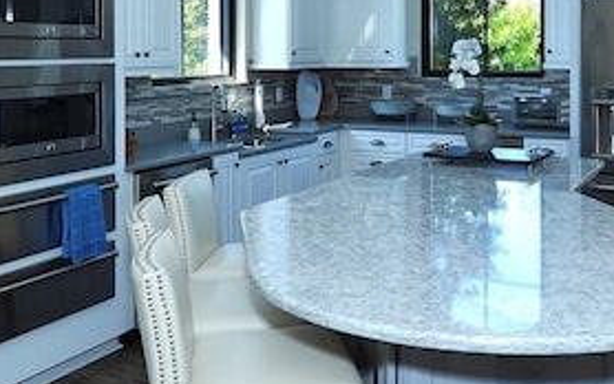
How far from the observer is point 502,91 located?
584 cm

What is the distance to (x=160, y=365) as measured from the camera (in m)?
1.84

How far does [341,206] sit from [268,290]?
0.90m

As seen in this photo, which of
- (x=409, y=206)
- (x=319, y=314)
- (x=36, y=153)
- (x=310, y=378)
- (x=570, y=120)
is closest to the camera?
(x=319, y=314)

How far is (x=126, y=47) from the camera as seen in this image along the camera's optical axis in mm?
4220

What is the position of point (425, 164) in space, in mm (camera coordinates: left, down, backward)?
(-501, -118, -3545)

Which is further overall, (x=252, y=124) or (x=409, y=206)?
(x=252, y=124)

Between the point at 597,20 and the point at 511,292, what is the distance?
3.38 meters

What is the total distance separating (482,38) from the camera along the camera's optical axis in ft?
19.5

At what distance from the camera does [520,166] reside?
3453mm

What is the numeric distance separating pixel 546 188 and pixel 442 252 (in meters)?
1.05

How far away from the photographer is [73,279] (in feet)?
12.3

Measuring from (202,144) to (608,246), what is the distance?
3215mm

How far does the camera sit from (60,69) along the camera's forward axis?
3.56m

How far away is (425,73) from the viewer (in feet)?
20.2

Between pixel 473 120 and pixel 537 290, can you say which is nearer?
pixel 537 290

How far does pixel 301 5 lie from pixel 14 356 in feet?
10.4

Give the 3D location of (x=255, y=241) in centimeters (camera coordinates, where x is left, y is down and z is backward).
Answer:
(13, 12, -220)

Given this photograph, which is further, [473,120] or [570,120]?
[570,120]

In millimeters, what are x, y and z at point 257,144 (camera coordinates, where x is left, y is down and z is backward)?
(288, -286, -5042)

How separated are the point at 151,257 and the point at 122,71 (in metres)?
2.20

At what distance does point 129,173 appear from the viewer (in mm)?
4035

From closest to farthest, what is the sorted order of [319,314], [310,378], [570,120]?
[319,314] → [310,378] → [570,120]
